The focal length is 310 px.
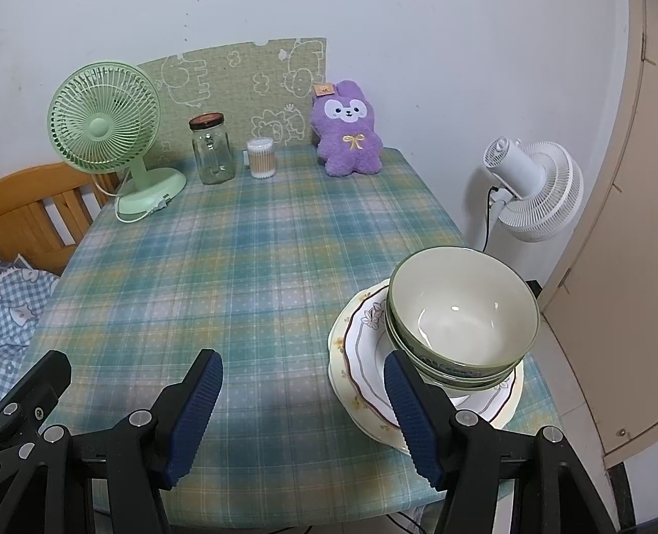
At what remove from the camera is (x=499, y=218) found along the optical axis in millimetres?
770

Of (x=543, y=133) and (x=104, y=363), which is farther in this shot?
(x=543, y=133)

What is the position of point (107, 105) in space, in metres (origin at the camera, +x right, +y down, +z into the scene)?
(-0.350, -0.267, 0.364)

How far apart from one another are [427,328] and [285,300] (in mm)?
196

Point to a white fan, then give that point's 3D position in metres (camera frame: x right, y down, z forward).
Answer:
(535, 190), at (0.523, -0.194, 0.652)

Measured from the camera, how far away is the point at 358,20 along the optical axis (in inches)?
20.93

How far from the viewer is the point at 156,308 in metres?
0.377

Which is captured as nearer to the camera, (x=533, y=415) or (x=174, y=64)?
(x=533, y=415)

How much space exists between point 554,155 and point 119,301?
38.74 inches

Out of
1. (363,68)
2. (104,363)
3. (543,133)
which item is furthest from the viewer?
(543,133)

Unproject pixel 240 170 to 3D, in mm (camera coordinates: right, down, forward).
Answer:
(-194, -215, 657)

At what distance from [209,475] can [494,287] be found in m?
0.315

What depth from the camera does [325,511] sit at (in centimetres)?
21.6

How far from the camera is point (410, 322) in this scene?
0.249m

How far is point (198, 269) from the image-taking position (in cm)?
43.1

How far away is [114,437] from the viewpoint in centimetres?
5.9

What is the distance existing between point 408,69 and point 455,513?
2.608 feet

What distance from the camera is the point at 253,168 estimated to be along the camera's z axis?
24.32 inches
